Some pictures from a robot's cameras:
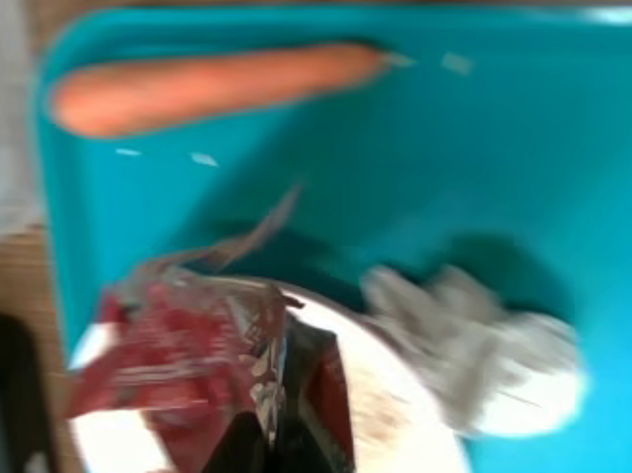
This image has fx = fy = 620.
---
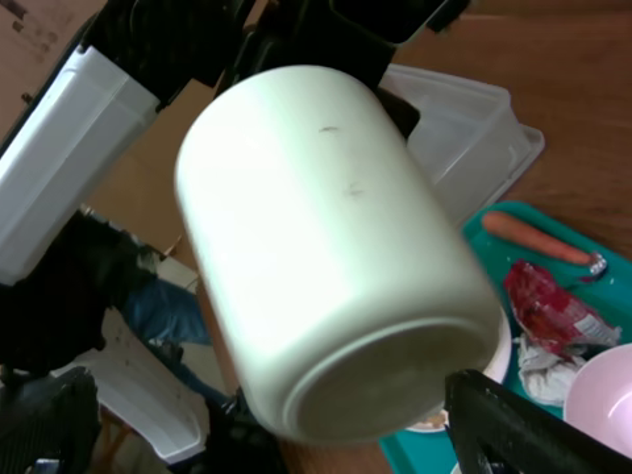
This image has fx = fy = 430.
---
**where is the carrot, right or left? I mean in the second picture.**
right

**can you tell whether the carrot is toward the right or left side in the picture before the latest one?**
left

